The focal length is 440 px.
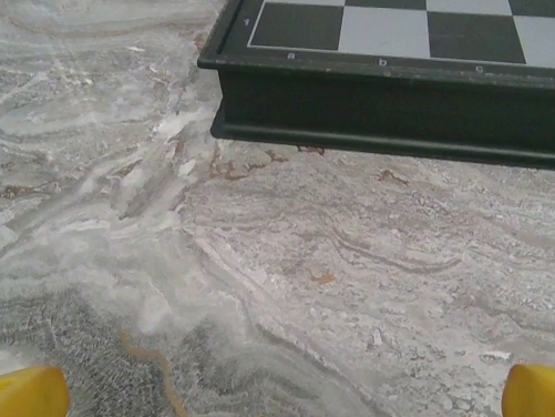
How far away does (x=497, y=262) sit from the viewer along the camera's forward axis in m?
0.172

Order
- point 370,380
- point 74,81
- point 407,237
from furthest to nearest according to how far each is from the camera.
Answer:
point 74,81
point 407,237
point 370,380

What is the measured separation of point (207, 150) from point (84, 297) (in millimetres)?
90

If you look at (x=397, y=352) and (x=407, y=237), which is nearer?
(x=397, y=352)

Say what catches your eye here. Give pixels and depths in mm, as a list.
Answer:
- chessboard [415,84]: 183 mm

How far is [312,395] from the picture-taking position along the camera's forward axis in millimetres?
142

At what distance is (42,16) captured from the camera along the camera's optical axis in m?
0.308

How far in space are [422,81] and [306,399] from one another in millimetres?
132

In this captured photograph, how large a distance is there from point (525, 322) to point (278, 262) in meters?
0.094

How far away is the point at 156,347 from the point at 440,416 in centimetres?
9.9

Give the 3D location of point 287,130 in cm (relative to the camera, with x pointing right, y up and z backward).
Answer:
(0.5, 3.8, -21.4)

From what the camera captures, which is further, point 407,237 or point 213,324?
point 407,237

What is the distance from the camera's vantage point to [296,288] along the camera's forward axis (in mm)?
167

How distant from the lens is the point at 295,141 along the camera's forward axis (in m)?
0.215

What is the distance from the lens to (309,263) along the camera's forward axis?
0.571 feet

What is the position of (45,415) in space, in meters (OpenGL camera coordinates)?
(-0.047, -0.042, -0.085)

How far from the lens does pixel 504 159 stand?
0.202 meters

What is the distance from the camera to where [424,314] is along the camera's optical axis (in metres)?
0.159
